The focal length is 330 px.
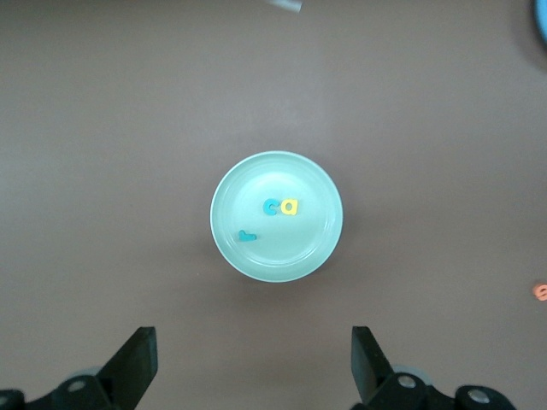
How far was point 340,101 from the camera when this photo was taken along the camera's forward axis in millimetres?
500

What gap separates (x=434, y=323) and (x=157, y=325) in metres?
0.455

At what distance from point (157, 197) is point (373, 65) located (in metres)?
0.385

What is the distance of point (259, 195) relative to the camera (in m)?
0.510

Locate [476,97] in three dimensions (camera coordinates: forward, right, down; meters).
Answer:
(0.500, 0.305, -0.169)

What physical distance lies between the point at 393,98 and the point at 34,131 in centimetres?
54.9

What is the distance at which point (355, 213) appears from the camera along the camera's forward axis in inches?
20.50

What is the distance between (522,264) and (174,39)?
2.126 feet

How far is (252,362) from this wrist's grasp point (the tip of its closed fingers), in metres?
0.430

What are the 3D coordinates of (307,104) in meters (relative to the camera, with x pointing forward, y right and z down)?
(0.500, 0.047, -0.157)

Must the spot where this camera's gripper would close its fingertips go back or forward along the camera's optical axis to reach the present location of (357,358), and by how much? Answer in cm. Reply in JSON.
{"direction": "back", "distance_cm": 2.5}

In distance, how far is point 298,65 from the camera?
493mm

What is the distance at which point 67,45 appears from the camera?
486 millimetres

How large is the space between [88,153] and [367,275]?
47.7cm

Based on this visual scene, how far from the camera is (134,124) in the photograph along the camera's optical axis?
50.1 cm

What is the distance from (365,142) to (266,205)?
180 millimetres

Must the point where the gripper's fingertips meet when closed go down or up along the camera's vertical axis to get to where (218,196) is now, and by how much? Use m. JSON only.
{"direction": "up", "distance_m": 0.080}

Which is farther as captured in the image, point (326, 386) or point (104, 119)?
point (326, 386)

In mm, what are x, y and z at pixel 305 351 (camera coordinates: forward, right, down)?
(546, 49, 236)

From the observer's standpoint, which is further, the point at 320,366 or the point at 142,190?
the point at 320,366

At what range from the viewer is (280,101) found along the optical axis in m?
0.499

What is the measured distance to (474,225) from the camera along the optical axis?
52.4cm

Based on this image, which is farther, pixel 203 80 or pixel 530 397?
pixel 530 397

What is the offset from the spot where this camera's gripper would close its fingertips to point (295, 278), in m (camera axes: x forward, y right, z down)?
(0.344, 0.040, 0.044)

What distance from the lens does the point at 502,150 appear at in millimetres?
510
